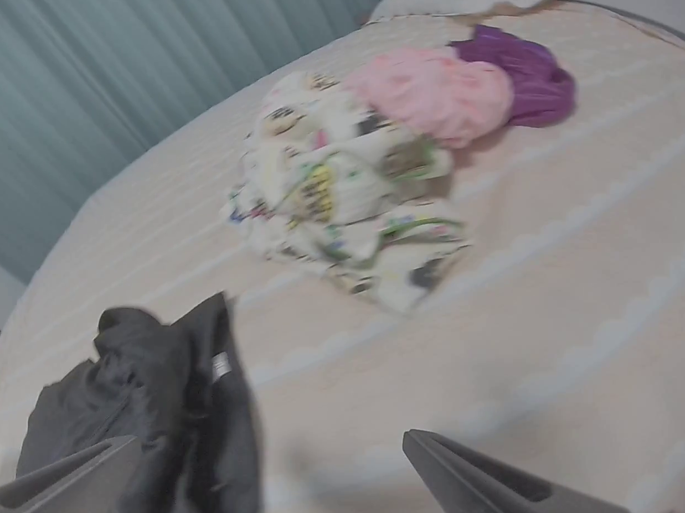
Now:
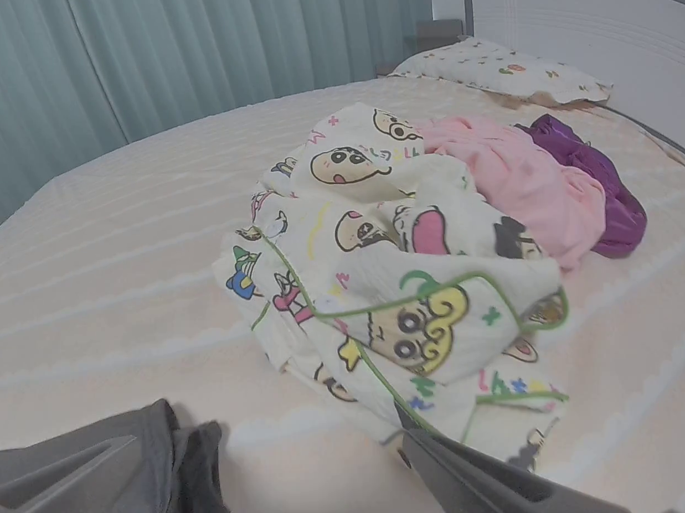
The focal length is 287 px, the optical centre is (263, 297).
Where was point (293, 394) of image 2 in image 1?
[272, 269]
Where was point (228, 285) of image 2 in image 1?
[231, 219]
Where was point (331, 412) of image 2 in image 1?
[295, 271]
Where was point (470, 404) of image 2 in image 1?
[374, 238]
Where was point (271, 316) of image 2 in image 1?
[255, 227]
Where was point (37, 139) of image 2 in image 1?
[64, 167]
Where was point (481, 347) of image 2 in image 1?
[357, 194]
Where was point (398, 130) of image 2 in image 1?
[320, 83]
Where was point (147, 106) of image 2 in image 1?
[154, 111]
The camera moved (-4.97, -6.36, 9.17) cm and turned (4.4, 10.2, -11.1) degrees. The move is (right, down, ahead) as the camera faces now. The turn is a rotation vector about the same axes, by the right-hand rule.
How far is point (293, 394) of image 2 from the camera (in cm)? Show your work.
Same point in image 1: (272, 269)
Lens distortion: small
Corrected for the turn = (272, 269) rotated by (-4.4, -10.2, 11.1) degrees = (224, 288)
Disparity in y = 288 - 394 = -106 px
Pixels from centre = 288 - 297 = -9 px
Depth = (focal length * move down - pixels from centre * move ahead) / disparity = (287 * (-6.36) - (-9) * 9.17) / (-106) = (-1825.32 - (-82.53)) / (-106) = -1742.79 / (-106) = 16.4 cm
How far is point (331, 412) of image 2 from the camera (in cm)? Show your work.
Same point in image 1: (295, 271)
Lens distortion: too large to triangulate
Depth by eye ~ 14.7 cm
